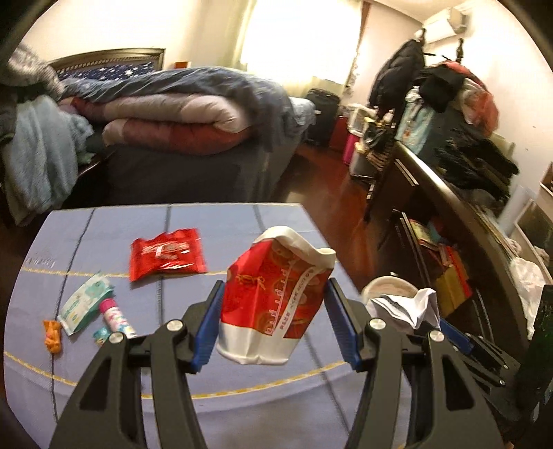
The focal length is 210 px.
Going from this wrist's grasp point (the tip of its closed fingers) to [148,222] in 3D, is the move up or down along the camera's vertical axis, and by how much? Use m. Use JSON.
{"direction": "up", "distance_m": 0.047}

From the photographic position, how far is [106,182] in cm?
61.3

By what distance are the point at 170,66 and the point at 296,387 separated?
11.074 feet

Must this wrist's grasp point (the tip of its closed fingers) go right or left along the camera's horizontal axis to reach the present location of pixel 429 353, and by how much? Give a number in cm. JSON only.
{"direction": "right", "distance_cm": 5.4}

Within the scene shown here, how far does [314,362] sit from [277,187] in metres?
1.394

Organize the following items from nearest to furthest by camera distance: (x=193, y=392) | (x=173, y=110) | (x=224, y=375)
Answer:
(x=193, y=392), (x=224, y=375), (x=173, y=110)

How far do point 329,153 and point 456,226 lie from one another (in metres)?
2.200

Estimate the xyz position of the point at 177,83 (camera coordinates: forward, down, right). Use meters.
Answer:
(0.437, -0.403, -0.276)

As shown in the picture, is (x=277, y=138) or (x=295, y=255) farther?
(x=277, y=138)

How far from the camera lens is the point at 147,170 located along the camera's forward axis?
22.10 inches

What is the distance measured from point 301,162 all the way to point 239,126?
1657 millimetres

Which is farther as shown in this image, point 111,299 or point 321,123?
point 321,123

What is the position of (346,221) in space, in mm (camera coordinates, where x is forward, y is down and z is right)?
(1415, -52, 476)

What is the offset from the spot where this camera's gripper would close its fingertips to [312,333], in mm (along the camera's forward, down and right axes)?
(105, 92, 43)

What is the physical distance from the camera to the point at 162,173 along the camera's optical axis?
22.03 inches

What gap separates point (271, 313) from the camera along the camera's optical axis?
0.307ft

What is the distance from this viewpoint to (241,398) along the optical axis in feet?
0.522

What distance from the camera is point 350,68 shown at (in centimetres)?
209.8

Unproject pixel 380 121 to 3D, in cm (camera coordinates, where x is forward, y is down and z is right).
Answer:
(152.8, -94.5, 90.2)

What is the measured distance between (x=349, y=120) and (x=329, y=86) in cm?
67.1

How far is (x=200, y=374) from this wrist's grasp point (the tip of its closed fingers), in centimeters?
14.2

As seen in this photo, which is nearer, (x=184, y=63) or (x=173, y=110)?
(x=173, y=110)

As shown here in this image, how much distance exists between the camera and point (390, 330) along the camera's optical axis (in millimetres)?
67

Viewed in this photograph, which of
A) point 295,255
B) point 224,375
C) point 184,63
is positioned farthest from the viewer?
point 184,63

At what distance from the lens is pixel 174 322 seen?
0.071 metres

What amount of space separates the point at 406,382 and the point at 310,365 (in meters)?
0.147

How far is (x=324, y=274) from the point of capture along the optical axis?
10.6 centimetres
